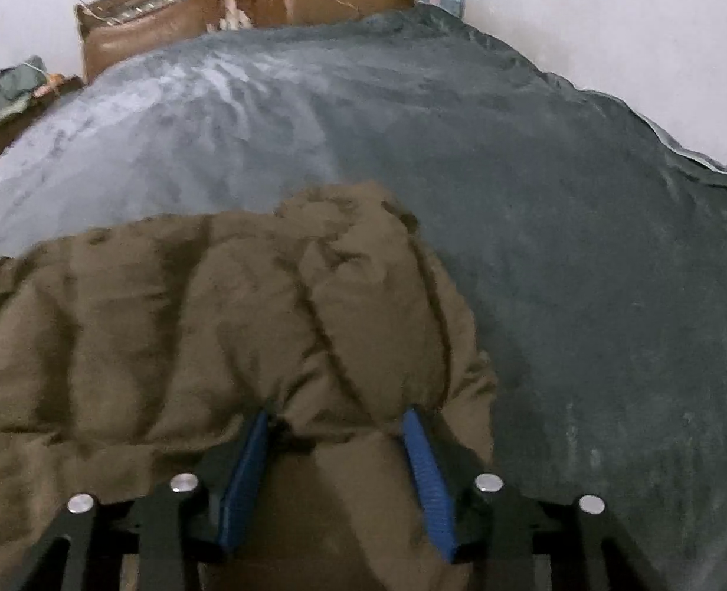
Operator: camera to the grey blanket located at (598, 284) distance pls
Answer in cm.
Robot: ~25.3 centimeters
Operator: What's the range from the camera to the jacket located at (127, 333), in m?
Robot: ~0.119 meters
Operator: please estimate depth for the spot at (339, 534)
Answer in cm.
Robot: ~8.2 centimeters
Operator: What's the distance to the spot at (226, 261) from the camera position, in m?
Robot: ~0.144 meters
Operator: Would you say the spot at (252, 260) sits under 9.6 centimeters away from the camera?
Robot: No
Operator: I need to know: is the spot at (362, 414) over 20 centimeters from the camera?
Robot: No
